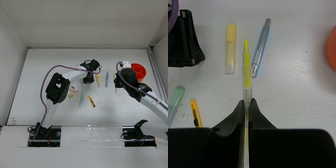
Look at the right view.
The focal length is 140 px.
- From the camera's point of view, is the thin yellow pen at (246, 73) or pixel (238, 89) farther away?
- pixel (238, 89)
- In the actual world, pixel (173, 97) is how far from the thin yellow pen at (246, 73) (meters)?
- 0.269 m
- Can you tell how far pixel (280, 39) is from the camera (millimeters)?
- 320 mm
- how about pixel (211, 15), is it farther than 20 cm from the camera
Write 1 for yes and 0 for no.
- 1
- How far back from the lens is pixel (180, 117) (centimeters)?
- 34.0 cm
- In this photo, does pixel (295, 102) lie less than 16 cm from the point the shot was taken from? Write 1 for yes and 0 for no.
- 0
